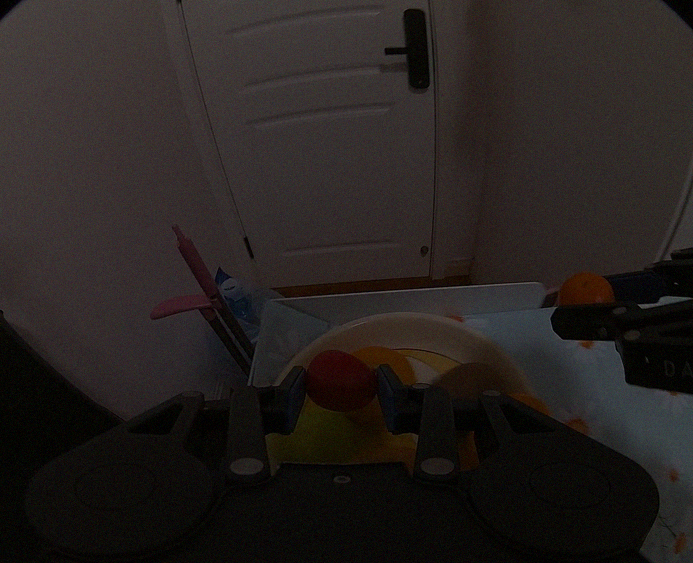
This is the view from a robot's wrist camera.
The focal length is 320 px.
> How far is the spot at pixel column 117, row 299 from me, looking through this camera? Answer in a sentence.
The spot at pixel column 117, row 299 has a depth from the camera of 62.6 cm.
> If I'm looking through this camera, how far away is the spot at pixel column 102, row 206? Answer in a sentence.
The camera sees the spot at pixel column 102, row 206 at a depth of 56.7 cm.
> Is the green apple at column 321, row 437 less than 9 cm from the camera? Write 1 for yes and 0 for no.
0
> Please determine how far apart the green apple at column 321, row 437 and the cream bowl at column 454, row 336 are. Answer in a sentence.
The estimated distance from the cream bowl at column 454, row 336 to the green apple at column 321, row 437 is 14.1 cm.
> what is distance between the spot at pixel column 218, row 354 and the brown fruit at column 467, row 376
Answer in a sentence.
The straight-line distance between the spot at pixel column 218, row 354 and the brown fruit at column 467, row 376 is 96.4 cm.
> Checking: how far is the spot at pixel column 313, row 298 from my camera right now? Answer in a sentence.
The distance between the lens and the spot at pixel column 313, row 298 is 29.6 cm.
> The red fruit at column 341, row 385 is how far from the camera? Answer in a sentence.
Measured from the camera, the red fruit at column 341, row 385 is 14.2 cm away.
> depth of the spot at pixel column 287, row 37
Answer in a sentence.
From the viewpoint of this photo, the spot at pixel column 287, row 37 is 74.6 cm away.
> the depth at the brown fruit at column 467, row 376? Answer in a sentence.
Seen from the camera, the brown fruit at column 467, row 376 lies at a depth of 21.9 cm.
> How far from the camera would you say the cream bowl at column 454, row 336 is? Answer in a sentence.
The cream bowl at column 454, row 336 lies at roughly 26.1 cm from the camera.
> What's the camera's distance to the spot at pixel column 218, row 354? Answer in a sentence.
The camera sees the spot at pixel column 218, row 354 at a depth of 102.5 cm.
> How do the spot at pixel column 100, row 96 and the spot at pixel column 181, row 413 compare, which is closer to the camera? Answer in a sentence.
Comparing the spot at pixel column 100, row 96 and the spot at pixel column 181, row 413, the smaller distance from the camera belongs to the spot at pixel column 181, row 413.
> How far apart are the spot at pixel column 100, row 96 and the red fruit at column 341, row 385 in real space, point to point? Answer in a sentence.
In the real scene, the spot at pixel column 100, row 96 and the red fruit at column 341, row 385 are separated by 84.7 cm, point to point.
